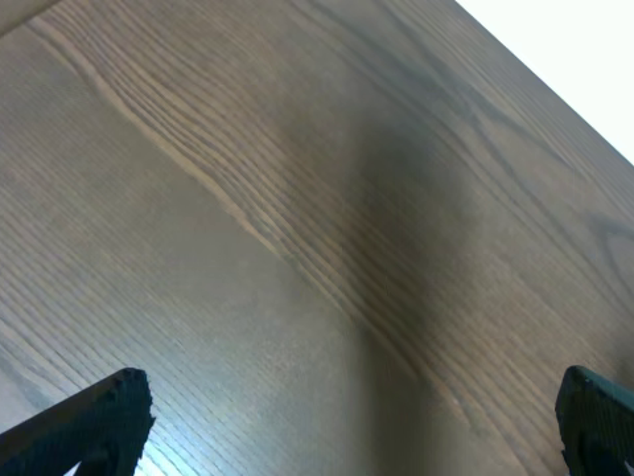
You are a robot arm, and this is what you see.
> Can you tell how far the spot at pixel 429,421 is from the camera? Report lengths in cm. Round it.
Roughly 36 cm.
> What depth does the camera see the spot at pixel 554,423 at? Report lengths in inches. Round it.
Roughly 15 in.
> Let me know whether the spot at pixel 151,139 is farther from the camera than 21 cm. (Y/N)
Y.
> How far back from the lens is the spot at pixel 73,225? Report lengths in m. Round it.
Roughly 0.35 m.
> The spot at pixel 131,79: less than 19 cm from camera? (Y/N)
N.
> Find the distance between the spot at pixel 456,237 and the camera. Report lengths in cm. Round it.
Roughly 40 cm.
